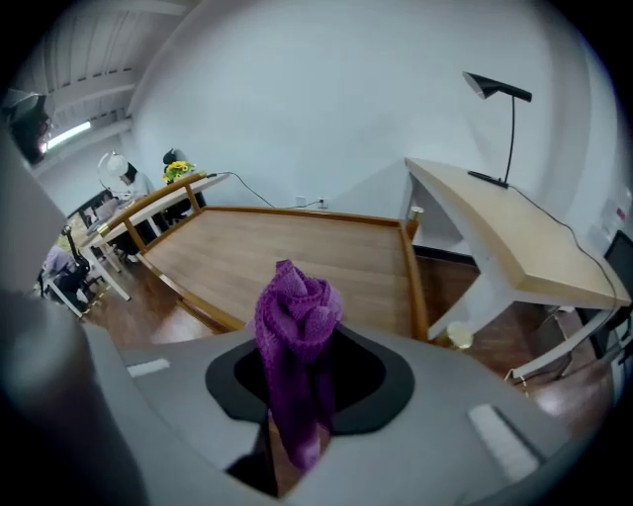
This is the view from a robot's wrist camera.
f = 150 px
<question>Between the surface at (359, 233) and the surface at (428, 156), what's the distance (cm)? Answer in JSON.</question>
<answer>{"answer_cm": 87.0}</answer>
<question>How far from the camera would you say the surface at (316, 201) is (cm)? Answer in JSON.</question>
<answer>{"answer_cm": 114.7}</answer>
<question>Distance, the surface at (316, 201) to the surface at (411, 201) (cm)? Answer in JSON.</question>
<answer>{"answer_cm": 69.8}</answer>
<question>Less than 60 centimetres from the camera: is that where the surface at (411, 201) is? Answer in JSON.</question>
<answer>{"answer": false}</answer>
